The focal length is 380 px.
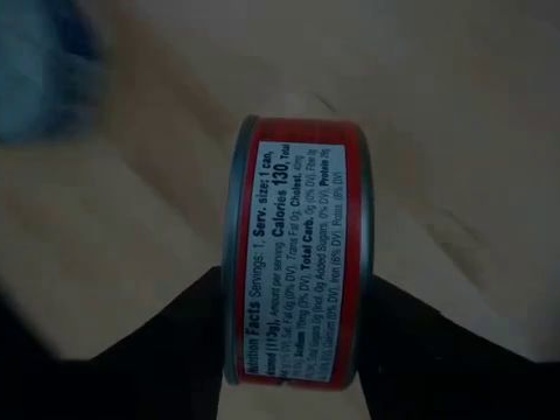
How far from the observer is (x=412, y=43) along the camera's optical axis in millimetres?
166

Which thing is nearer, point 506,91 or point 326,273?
point 326,273

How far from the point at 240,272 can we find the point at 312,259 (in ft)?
0.050

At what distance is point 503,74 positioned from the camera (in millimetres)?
162

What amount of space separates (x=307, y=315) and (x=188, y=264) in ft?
0.492

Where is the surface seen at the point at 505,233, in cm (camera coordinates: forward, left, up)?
(17.7, -10.1, -1.1)

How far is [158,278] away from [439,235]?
0.517 feet

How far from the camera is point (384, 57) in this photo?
0.169 meters

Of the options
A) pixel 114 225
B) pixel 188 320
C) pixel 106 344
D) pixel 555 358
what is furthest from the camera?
pixel 106 344

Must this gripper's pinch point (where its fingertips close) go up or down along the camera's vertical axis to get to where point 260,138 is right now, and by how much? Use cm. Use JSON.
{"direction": "up", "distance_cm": 3.6}

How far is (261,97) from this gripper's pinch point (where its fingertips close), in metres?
0.106

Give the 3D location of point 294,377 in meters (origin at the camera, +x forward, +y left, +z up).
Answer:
(0.087, -0.003, -0.038)

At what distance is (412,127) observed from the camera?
174mm

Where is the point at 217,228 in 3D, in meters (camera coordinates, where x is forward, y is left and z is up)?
(0.207, 0.035, -0.010)

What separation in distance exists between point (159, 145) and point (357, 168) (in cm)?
14.6

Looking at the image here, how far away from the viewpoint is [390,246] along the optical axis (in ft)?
0.622

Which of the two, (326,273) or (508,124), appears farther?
(508,124)

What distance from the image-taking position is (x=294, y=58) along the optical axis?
0.177m

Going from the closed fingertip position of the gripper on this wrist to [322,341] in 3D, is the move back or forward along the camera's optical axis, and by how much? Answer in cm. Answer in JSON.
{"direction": "back", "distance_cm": 2.7}

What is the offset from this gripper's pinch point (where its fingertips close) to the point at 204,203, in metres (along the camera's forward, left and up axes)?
(0.096, 0.043, 0.023)

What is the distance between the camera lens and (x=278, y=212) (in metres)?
0.080

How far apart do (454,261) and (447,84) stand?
8.1 cm

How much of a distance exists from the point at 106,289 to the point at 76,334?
0.163 ft

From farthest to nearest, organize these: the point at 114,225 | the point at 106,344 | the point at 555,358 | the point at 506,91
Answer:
the point at 106,344, the point at 114,225, the point at 555,358, the point at 506,91

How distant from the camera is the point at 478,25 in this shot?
159mm

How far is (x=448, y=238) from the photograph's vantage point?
0.183 metres

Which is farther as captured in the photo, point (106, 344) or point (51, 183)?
point (106, 344)
